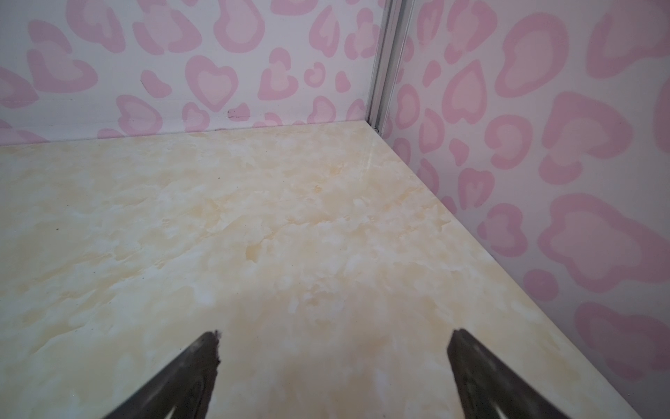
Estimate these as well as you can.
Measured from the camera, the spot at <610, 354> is 0.22 m away.
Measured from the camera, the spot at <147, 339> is 0.17 m away.
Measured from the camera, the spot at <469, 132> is 0.32 m away.
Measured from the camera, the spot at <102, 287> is 0.19 m away.
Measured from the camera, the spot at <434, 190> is 0.40 m away.
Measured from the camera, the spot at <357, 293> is 0.21 m away.
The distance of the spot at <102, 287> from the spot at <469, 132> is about 0.43 m.
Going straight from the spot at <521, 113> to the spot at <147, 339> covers 0.40 m.
